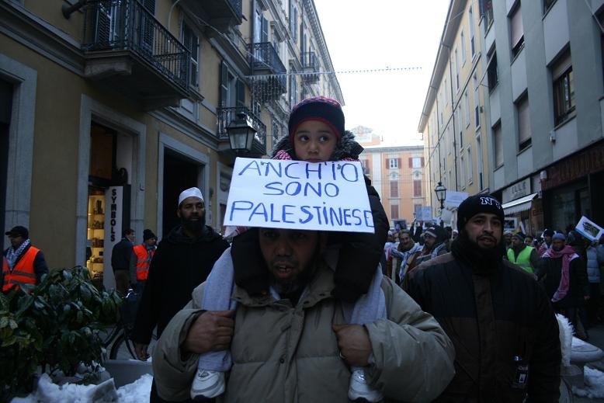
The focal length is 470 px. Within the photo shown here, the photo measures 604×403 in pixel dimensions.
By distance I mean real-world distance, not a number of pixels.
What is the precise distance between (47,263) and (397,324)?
8.06 metres

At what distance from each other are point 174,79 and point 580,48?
372 inches

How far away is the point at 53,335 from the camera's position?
141 inches

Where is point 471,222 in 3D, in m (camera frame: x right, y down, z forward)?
(0.98, 0.12, 2.71)

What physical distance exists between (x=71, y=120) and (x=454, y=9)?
2418 cm

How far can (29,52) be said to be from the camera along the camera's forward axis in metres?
7.79

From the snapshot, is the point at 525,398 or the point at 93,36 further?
the point at 93,36

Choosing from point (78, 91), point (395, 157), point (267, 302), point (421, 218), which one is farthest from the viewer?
point (395, 157)

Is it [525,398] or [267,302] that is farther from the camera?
[525,398]

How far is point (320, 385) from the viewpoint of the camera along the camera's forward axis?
1518 mm

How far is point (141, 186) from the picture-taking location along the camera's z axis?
11047mm

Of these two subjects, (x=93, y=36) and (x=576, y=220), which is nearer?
(x=93, y=36)

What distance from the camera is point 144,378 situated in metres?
4.44

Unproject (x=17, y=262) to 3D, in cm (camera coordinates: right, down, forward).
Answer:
(-375, 80, 616)

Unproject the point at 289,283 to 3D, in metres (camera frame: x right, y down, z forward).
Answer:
(-0.04, 0.30, 1.71)

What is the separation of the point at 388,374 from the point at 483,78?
2226 cm

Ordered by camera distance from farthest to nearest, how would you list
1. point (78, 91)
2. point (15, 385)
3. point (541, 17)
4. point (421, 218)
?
point (421, 218) > point (541, 17) > point (78, 91) > point (15, 385)

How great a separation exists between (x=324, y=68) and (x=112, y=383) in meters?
40.7

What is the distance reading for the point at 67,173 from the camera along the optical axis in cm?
861

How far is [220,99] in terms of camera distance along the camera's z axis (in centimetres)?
1573

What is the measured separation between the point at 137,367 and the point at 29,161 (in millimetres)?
4768

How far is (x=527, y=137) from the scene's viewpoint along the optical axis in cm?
1580

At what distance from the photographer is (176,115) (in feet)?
41.7
